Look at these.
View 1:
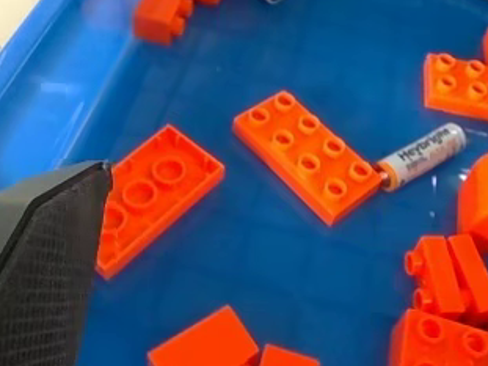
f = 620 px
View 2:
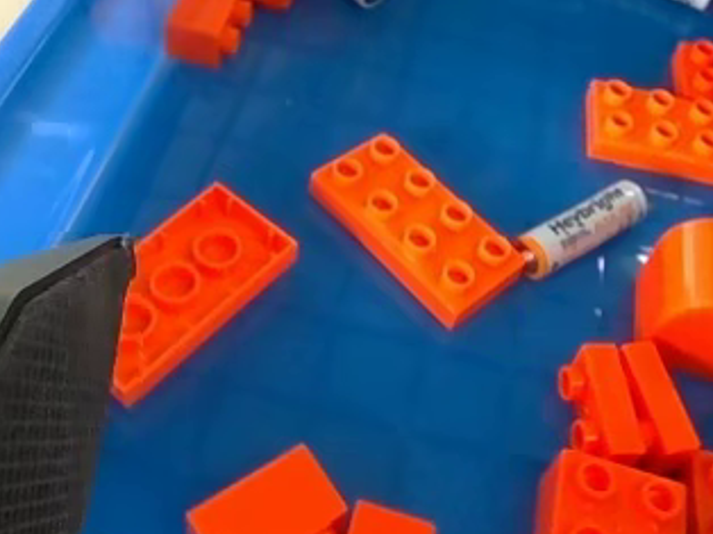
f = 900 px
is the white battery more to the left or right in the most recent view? right
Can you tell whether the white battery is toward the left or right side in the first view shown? right
